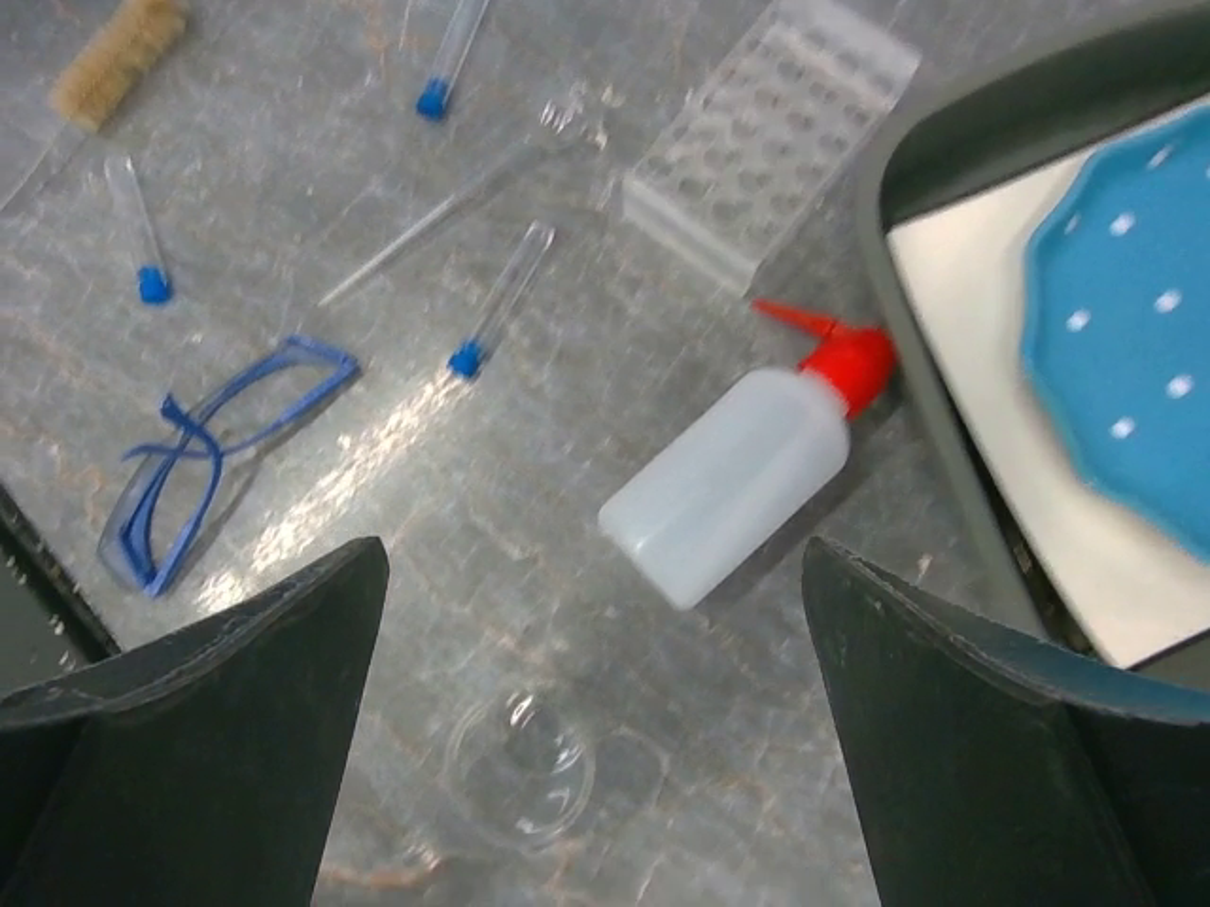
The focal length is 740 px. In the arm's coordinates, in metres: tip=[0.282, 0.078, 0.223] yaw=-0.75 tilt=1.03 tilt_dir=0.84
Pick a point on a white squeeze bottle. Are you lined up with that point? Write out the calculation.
White squeeze bottle: pixel (728, 482)
Where the gripper would land if it went straight down: (611, 571)
Gap right in the image ≈ 0.050 m
Gap up in the image ≈ 0.036 m
Image right, in the arm's axes = (cos(yaw), sin(yaw)) = (cos(-0.75), sin(-0.75)) = (0.732, -0.682)
Image up, in the arm's axes = (-sin(yaw), cos(yaw)) = (0.682, 0.732)
Move = gap right * image right + gap up * image up = 0.050 * (0.732, -0.682) + 0.036 * (0.682, 0.732) = (0.061, -0.008) m
Goal = tip + move = (0.282, 0.078) + (0.061, -0.008) = (0.343, 0.070) m
Distance to move = sqrt(0.061^2 + (-0.008)^2) = 0.062 m
Lined up (within 0.02 m)? 0.062 >= 0.02, so no
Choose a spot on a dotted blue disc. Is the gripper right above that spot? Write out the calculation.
Dotted blue disc: pixel (1135, 284)
Where the gripper would land if it went straight down: (611, 571)
Gap right in the image ≈ 0.223 m
Gap up in the image ≈ 0.117 m
Image right, in the arm's axes = (cos(yaw), sin(yaw)) = (cos(-0.75), sin(-0.75)) = (0.732, -0.682)
Image up, in the arm's axes = (-sin(yaw), cos(yaw)) = (0.682, 0.732)
Move = gap right * image right + gap up * image up = 0.223 * (0.732, -0.682) + 0.117 * (0.682, 0.732) = (0.243, -0.066) m
Goal = tip + move = (0.282, 0.078) + (0.243, -0.066) = (0.525, 0.012) m
Distance to move = sqrt(0.243^2 + (-0.066)^2) = 0.252 m
Lined up (within 0.02 m)? 0.252 >= 0.02, so no
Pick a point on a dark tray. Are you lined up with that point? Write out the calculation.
Dark tray: pixel (946, 114)
Where the gripper would land if it went straight down: (611, 571)
Gap right in the image ≈ 0.148 m
Gap up in the image ≈ 0.192 m
Image right, in the arm's axes = (cos(yaw), sin(yaw)) = (cos(-0.75), sin(-0.75)) = (0.732, -0.682)
Image up, in the arm's axes = (-sin(yaw), cos(yaw)) = (0.682, 0.732)
Move = gap right * image right + gap up * image up = 0.148 * (0.732, -0.682) + 0.192 * (0.682, 0.732) = (0.239, 0.040) m
Goal = tip + move = (0.282, 0.078) + (0.239, 0.040) = (0.521, 0.118) m
Distance to move = sqrt(0.239^2 + 0.040^2) = 0.242 m
Lined up (within 0.02 m)? 0.242 >= 0.02, so no
